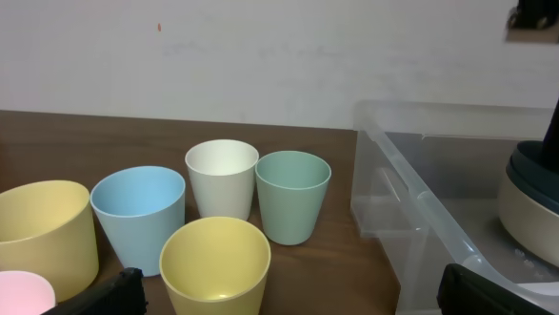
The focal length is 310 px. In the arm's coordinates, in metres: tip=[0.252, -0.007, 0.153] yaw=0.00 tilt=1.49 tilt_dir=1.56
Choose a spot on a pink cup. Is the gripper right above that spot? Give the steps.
Pink cup: at (15, 291)
Where the gripper would land: below the image
Error right in the image ≈ -0.159 m
Error up in the image ≈ 0.061 m
Image right, in the arm's axes = (cos(yaw), sin(yaw)) = (cos(0.00), sin(0.00)) = (1.000, 0.000)
Image up, in the arm's axes = (-sin(yaw), cos(yaw)) = (0.000, 1.000)
Move = error right × image right + error up × image up = -0.159 × (1.000, 0.000) + 0.061 × (0.000, 1.000) = (-0.159, 0.061) m
Goal = tip + move = (0.252, -0.007) + (-0.159, 0.061) = (0.093, 0.054) m
Length of the move = √((-0.159)² + 0.061²) = 0.170 m
Lined up (within 0.02 m)? 0.170 ≥ 0.02, so no
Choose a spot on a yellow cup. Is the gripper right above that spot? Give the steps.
Yellow cup: at (214, 261)
Where the gripper would land: below the image
Error right in the image ≈ -0.047 m
Error up in the image ≈ 0.119 m
Image right, in the arm's axes = (cos(yaw), sin(yaw)) = (cos(0.00), sin(0.00)) = (1.000, 0.000)
Image up, in the arm's axes = (-sin(yaw), cos(yaw)) = (0.000, 1.000)
Move = error right × image right + error up × image up = -0.047 × (1.000, 0.000) + 0.119 × (0.000, 1.000) = (-0.047, 0.119) m
Goal = tip + move = (0.252, -0.007) + (-0.047, 0.119) = (0.205, 0.112) m
Length of the move = √((-0.047)² + 0.119²) = 0.128 m
Lined up (within 0.02 m)? 0.128 ≥ 0.02, so no
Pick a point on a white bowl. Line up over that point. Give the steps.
White bowl: at (555, 238)
Where the gripper would land: below the image
Error right in the image ≈ 0.258 m
Error up in the image ≈ 0.146 m
Image right, in the arm's axes = (cos(yaw), sin(yaw)) = (cos(0.00), sin(0.00)) = (1.000, 0.000)
Image up, in the arm's axes = (-sin(yaw), cos(yaw)) = (0.000, 1.000)
Move = error right × image right + error up × image up = 0.258 × (1.000, 0.000) + 0.146 × (0.000, 1.000) = (0.258, 0.146) m
Goal = tip + move = (0.252, -0.007) + (0.258, 0.146) = (0.510, 0.139) m
Length of the move = √(0.258² + 0.146²) = 0.296 m
Lined up already (within 0.02 m)? 0.296 ≥ 0.02, so no
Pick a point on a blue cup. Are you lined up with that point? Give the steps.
Blue cup: at (138, 195)
Where the gripper would land: below the image
Error right in the image ≈ -0.134 m
Error up in the image ≈ 0.183 m
Image right, in the arm's axes = (cos(yaw), sin(yaw)) = (cos(0.00), sin(0.00)) = (1.000, 0.000)
Image up, in the arm's axes = (-sin(yaw), cos(yaw)) = (0.000, 1.000)
Move = error right × image right + error up × image up = -0.134 × (1.000, 0.000) + 0.183 × (0.000, 1.000) = (-0.134, 0.183) m
Goal = tip + move = (0.252, -0.007) + (-0.134, 0.183) = (0.118, 0.176) m
Length of the move = √((-0.134)² + 0.183²) = 0.227 m
Lined up (within 0.02 m)? 0.227 ≥ 0.02, so no
